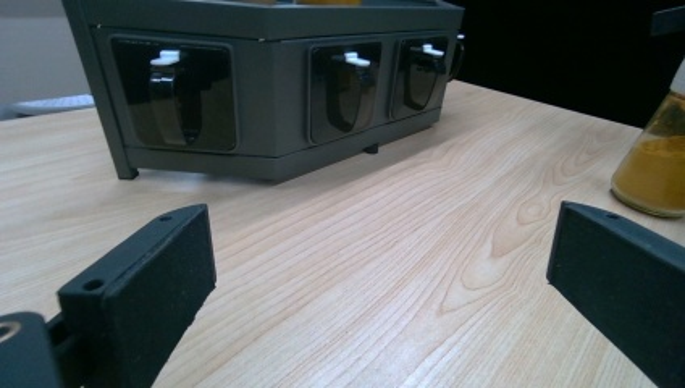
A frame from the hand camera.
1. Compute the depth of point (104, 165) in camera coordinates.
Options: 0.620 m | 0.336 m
0.336 m
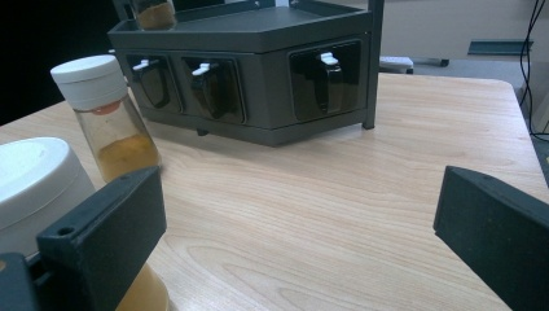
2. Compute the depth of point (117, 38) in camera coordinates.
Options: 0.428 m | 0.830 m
0.428 m
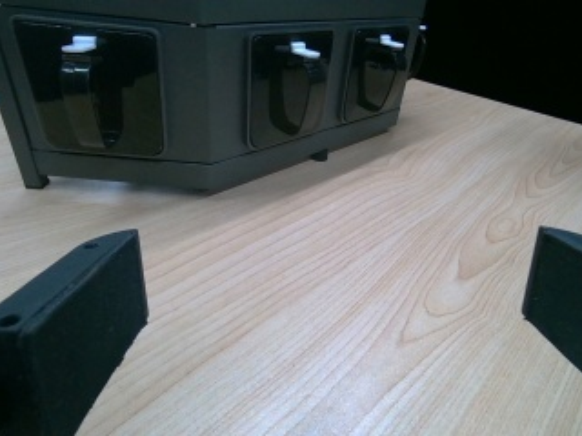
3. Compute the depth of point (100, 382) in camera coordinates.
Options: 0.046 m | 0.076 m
0.076 m
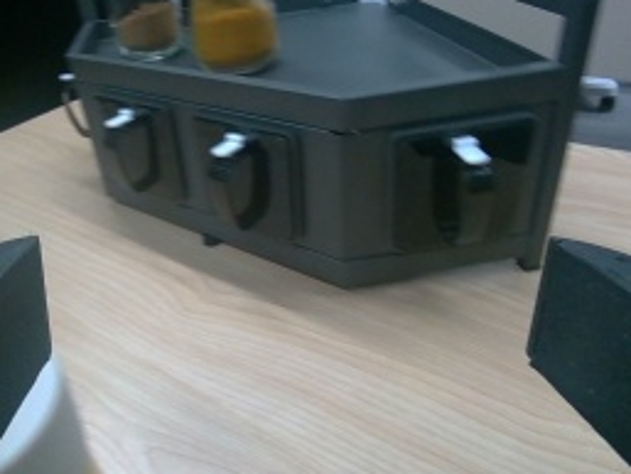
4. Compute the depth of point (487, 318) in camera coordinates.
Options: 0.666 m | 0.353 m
0.353 m
